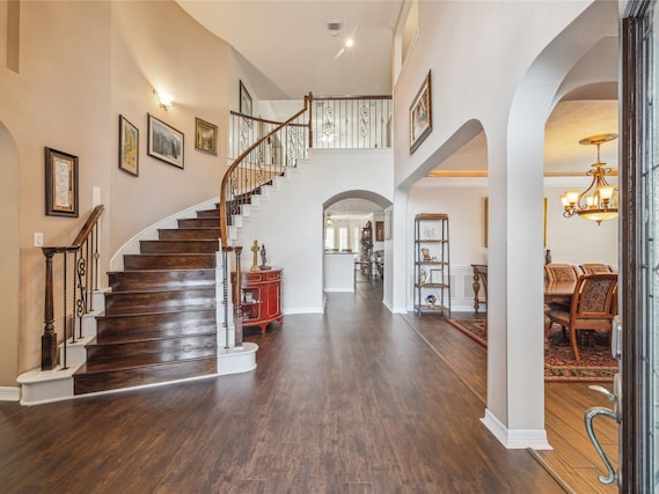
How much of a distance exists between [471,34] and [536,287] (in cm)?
196

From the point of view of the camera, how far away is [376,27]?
5.69 metres

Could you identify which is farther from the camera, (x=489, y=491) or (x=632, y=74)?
(x=489, y=491)

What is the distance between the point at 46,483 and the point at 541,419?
9.34 ft

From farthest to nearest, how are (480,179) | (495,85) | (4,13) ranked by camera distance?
(480,179) → (4,13) → (495,85)

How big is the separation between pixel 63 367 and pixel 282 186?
4027mm

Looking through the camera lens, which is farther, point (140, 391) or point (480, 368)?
point (480, 368)

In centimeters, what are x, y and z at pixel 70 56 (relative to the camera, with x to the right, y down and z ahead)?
(-257, -189, 315)

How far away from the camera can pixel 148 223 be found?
4559 millimetres

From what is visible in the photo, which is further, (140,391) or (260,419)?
(140,391)

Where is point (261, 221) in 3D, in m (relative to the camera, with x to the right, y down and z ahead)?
(-1.22, -0.45, 5.74)

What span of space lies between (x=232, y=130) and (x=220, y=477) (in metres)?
5.92

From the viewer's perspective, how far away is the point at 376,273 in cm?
1252

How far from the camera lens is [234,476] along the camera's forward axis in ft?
5.77

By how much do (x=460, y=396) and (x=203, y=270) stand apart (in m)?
2.79

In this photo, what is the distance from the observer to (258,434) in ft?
7.03

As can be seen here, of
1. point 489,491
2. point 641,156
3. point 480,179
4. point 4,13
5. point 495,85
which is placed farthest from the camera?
point 480,179

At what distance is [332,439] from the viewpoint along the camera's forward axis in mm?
2099

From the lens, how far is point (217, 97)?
19.3 feet

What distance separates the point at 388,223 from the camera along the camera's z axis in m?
6.52

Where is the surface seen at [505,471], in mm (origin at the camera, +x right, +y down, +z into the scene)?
(983, 1258, 1836)

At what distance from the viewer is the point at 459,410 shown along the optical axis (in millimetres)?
2486

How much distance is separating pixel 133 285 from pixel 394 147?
182 inches
